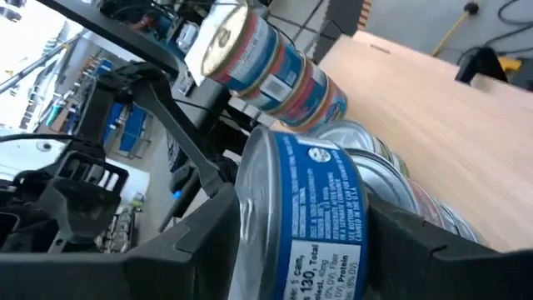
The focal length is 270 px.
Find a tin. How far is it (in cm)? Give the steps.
Position in the image: (243, 45)
Endpoints: (220, 83), (261, 19)
Apparent size = sqrt((261 - 220)^2 + (83 - 19)^2) = 76 px
Real size: about 7.5 cm
Depth = focal length * real size / apparent size = 270 * 7.5 / 76 = 26.6 cm
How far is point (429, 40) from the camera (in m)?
1.453
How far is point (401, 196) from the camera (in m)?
0.116
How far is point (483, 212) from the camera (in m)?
0.190
